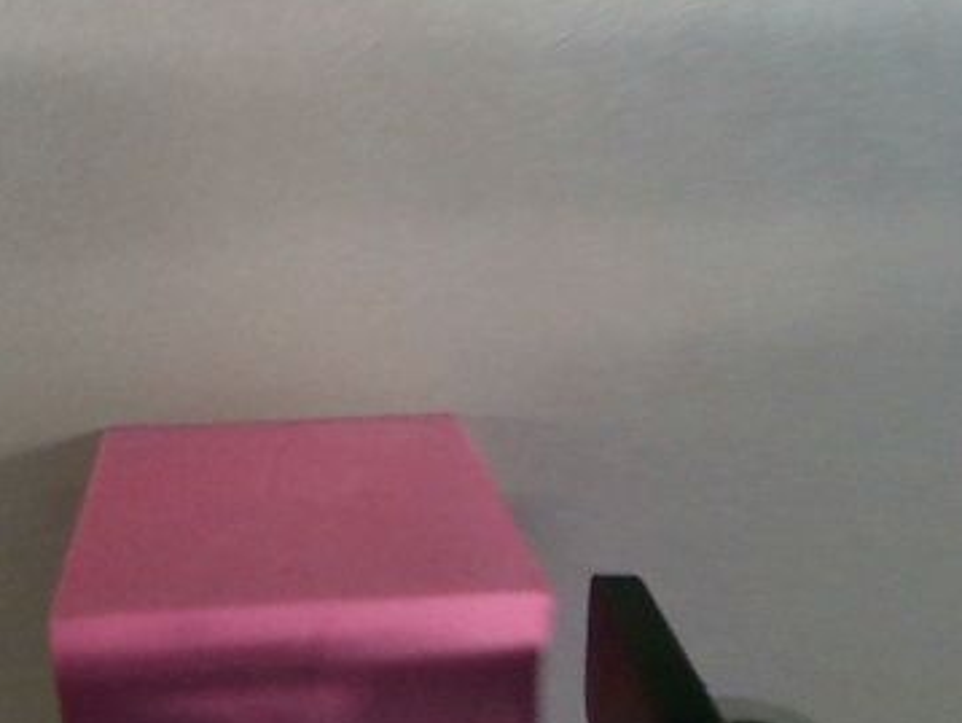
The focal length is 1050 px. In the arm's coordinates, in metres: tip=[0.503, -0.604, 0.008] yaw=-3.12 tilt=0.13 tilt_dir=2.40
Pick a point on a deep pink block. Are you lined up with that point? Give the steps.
Deep pink block: at (302, 619)
Going straight down, the gripper lands at: (284, 628)
Error right in the picture ~ 0.001 m
Error up in the picture ~ 0.027 m
Picture right, in the arm's axes = (cos(yaw), sin(yaw)) = (cos(-3.12), sin(-3.12)) = (-1.000, -0.022)
Picture up, in the arm's axes = (-sin(yaw), cos(yaw)) = (0.022, -1.000)
Move = error right * picture right + error up * picture up = 0.001 * (-1.000, -0.022) + 0.027 * (0.022, -1.000) = (0.000, -0.027) m
Goal = tip + move = (0.503, -0.604) + (0.000, -0.027) = (0.503, -0.631) m
Distance to move = sqrt(0.000**2 + (-0.027)**2) = 0.027 m
Lined up (within 0.02 m)? 0.027 >= 0.02, so no
